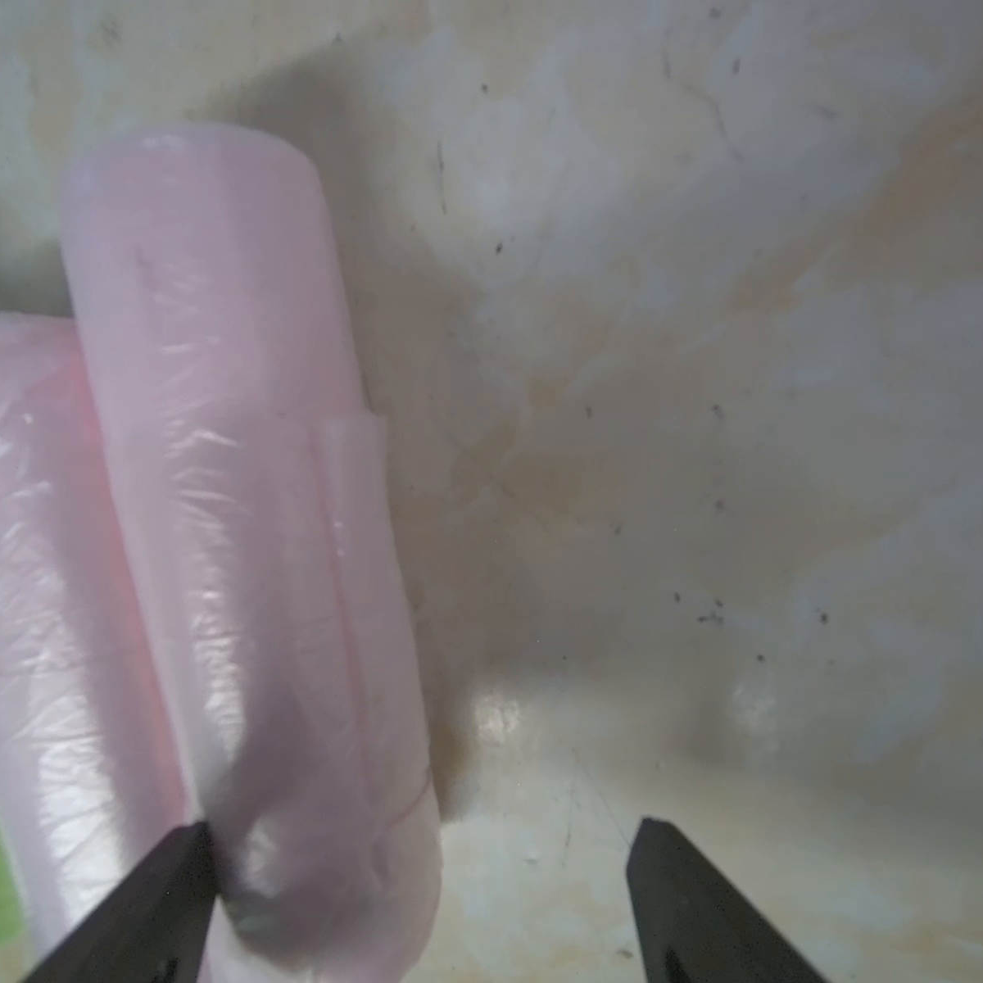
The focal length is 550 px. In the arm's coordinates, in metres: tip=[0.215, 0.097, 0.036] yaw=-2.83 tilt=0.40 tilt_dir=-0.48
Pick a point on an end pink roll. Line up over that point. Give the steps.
End pink roll: at (238, 511)
Going straight down, the gripper lands at: (433, 828)
Gap right in the picture ≈ -0.026 m
Gap up in the picture ≈ 0.053 m
Picture right, in the arm's axes = (cos(yaw), sin(yaw)) = (cos(-2.83), sin(-2.83)) = (-0.952, -0.307)
Picture up, in the arm's axes = (-sin(yaw), cos(yaw)) = (0.307, -0.952)
Move = gap right * picture right + gap up * picture up = -0.026 * (-0.952, -0.307) + 0.053 * (0.307, -0.952) = (0.041, -0.042) m
New position = tip + move = (0.215, 0.097) + (0.041, -0.042) = (0.256, 0.055) m
Distance to move = sqrt(0.041^2 + (-0.042)^2) = 0.059 m
Lined up before the move (within 0.02 m)? 0.059 >= 0.02, so no
